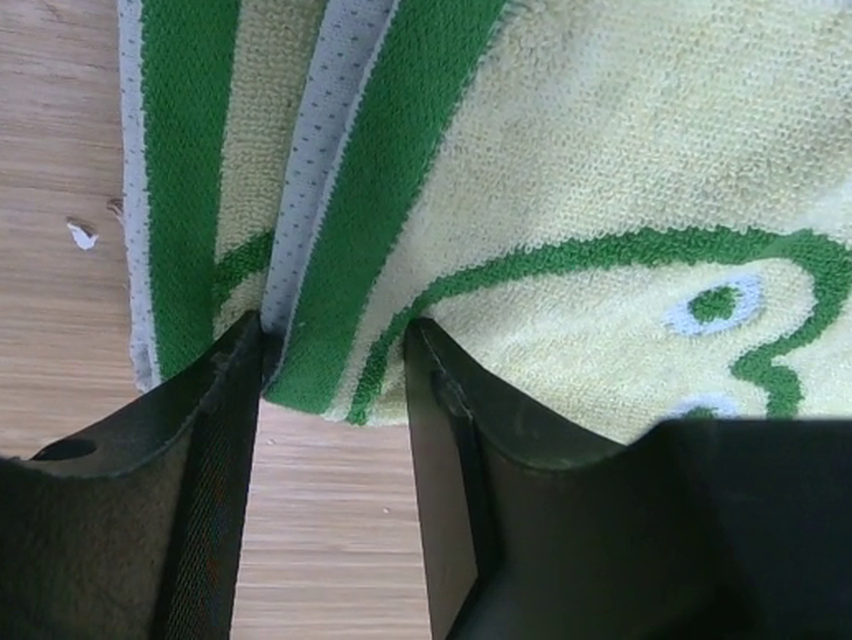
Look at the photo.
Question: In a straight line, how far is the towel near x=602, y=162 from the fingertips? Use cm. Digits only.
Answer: 6.7

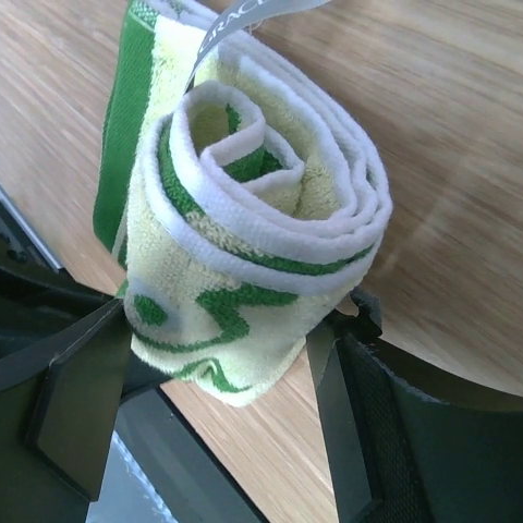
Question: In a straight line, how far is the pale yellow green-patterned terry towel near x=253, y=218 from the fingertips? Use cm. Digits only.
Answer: 6.5

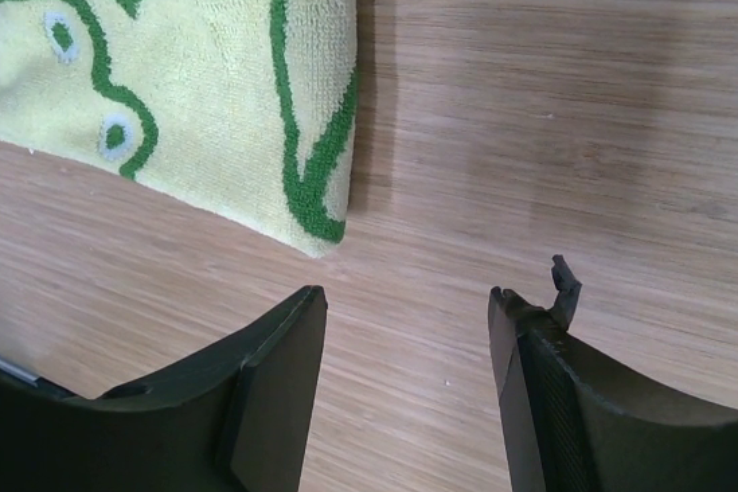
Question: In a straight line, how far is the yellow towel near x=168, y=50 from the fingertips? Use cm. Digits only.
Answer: 12.6

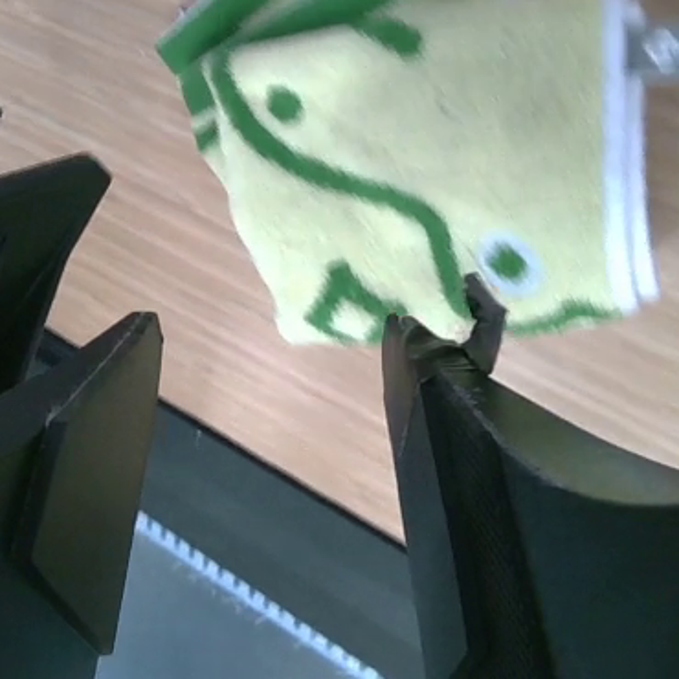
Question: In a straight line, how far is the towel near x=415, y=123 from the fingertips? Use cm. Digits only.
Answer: 8.2

